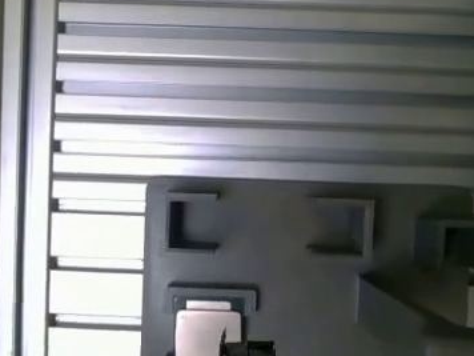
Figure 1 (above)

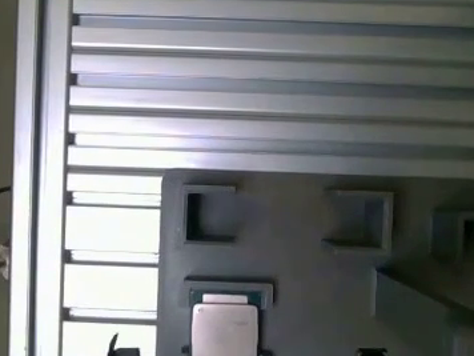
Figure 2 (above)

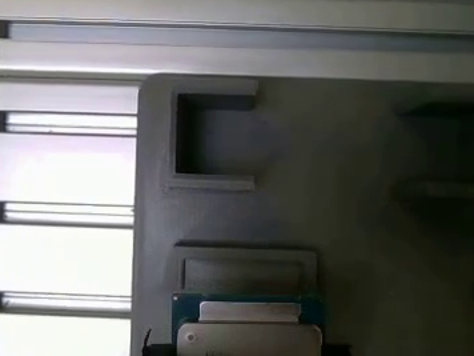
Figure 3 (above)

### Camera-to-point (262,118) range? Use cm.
22

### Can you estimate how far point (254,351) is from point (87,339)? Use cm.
11

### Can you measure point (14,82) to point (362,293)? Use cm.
18

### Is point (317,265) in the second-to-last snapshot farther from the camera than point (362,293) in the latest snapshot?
yes

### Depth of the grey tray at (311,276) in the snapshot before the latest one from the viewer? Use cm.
35

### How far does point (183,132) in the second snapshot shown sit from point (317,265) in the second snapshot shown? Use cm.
13

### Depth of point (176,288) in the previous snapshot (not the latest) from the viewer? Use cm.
34

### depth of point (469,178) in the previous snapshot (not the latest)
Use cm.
36

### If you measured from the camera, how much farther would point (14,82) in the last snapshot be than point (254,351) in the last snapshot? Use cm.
7

